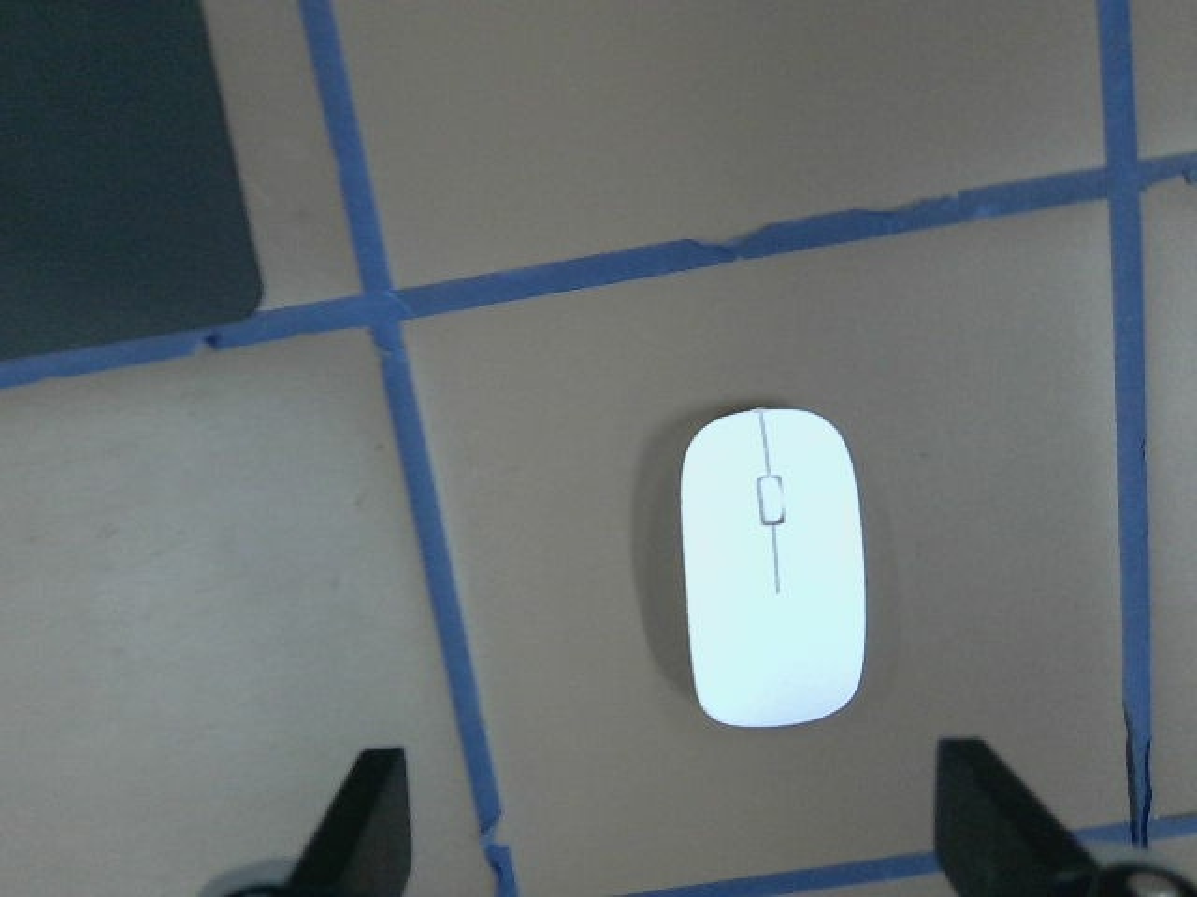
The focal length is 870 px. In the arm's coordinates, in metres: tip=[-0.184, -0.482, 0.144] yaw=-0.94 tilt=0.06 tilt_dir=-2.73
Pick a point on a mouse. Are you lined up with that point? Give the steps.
Mouse: at (771, 499)
Spot straight below the gripper: (642, 539)
Offset right in the image ≈ 0.042 m
Offset up in the image ≈ 0.017 m
Image right, in the arm's axes = (cos(yaw), sin(yaw)) = (cos(-0.94), sin(-0.94)) = (0.590, -0.808)
Image up, in the arm's axes = (-sin(yaw), cos(yaw)) = (0.808, 0.590)
Move = offset right * image right + offset up * image up = 0.042 * (0.590, -0.808) + 0.017 * (0.808, 0.590) = (0.039, -0.024) m
Target = tip + move = (-0.184, -0.482) + (0.039, -0.024) = (-0.145, -0.506) m
Length of the move = sqrt(0.039^2 + (-0.024)^2) = 0.046 m
Lined up (within 0.02 m)? 0.046 >= 0.02, so no
